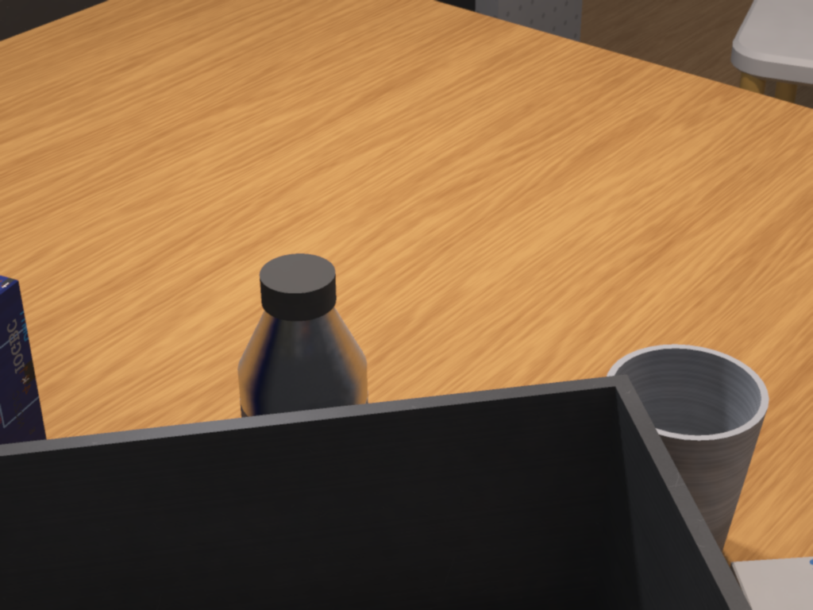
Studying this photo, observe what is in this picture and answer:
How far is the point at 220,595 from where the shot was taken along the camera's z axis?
57.1 centimetres

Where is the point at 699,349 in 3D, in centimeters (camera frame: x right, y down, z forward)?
(12.7, 1.9, 62.6)

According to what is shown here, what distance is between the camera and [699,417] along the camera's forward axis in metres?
0.638

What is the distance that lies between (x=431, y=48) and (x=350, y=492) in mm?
639

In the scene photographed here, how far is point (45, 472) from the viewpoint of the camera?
1.719ft

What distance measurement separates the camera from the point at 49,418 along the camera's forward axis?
73.3 centimetres

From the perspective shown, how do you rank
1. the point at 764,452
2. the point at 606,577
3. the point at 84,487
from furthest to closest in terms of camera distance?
the point at 764,452 > the point at 606,577 > the point at 84,487

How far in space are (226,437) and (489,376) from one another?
0.257 metres

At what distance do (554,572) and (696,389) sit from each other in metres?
0.105

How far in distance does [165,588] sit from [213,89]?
22.60 inches

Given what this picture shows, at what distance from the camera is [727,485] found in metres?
0.596

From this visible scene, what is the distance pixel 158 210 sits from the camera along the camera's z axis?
0.915 m

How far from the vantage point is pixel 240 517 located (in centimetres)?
55.2

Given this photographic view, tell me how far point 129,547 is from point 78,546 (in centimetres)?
1.9

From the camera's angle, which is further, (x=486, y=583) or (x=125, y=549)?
(x=486, y=583)

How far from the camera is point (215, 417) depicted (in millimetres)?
733

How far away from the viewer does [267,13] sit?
1195 millimetres

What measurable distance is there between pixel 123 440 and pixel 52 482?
31mm

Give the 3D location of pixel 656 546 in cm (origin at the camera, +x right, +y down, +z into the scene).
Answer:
(9.0, 8.7, 52.0)

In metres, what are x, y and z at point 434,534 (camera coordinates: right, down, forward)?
(0.011, 0.091, 0.574)

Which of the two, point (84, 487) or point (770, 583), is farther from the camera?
point (770, 583)

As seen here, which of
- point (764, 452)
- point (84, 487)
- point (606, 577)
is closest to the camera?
point (84, 487)
